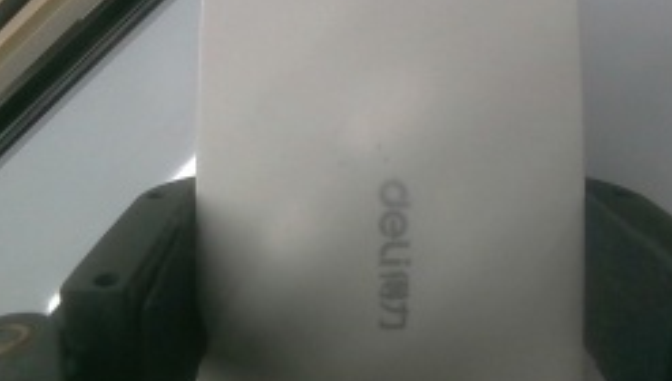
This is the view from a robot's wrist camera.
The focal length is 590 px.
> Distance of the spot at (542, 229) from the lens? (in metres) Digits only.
0.091
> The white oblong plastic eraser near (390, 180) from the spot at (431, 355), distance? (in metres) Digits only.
0.027
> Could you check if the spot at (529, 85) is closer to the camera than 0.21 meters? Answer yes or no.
yes
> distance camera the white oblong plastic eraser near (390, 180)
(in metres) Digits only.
0.091
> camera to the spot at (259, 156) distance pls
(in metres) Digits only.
0.092
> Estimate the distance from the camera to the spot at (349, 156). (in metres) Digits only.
0.091
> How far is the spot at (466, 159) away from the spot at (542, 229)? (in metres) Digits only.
0.016
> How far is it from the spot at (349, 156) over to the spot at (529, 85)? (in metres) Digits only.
0.030
